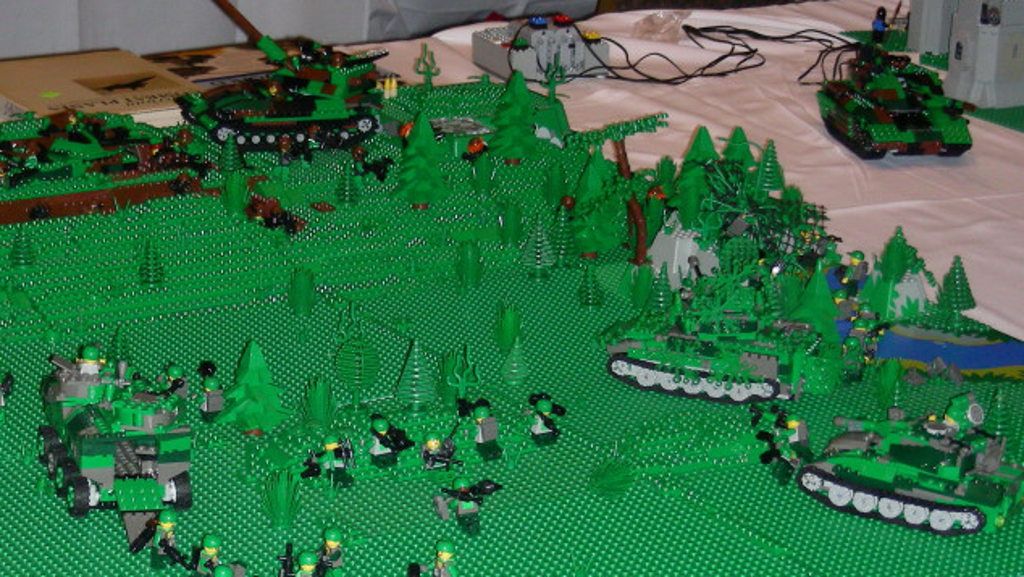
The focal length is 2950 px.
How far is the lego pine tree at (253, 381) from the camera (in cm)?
231.7
